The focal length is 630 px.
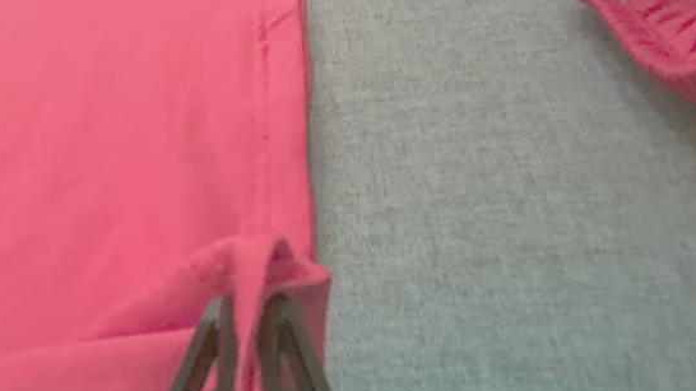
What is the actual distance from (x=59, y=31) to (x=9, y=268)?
0.372ft

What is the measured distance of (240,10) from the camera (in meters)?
0.229

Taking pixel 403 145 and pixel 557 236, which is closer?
pixel 557 236

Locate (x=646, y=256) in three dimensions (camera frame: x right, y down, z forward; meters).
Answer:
(0.070, 0.015, 0.162)

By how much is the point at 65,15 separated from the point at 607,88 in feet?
0.641

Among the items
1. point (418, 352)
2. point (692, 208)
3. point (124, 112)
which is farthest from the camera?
point (124, 112)

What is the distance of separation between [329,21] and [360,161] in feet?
0.219

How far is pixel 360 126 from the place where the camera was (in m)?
0.192

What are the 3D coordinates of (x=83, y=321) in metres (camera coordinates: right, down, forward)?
(-0.068, 0.032, 0.152)

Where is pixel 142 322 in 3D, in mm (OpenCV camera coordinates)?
(-48, 29, 139)

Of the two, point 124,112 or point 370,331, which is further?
point 124,112

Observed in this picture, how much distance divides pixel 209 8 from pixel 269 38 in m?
0.036

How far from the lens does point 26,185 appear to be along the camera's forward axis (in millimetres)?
182

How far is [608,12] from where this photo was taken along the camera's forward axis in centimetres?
19.9

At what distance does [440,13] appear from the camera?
0.225m

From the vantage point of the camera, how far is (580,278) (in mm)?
159

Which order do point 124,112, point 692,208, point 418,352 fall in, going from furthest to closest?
point 124,112 > point 692,208 > point 418,352

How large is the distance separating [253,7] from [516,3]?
88 millimetres

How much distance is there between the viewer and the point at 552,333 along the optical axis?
150mm

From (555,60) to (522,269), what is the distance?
3.02 inches

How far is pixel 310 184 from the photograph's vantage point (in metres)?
0.175

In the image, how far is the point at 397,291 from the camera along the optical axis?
15.8 centimetres
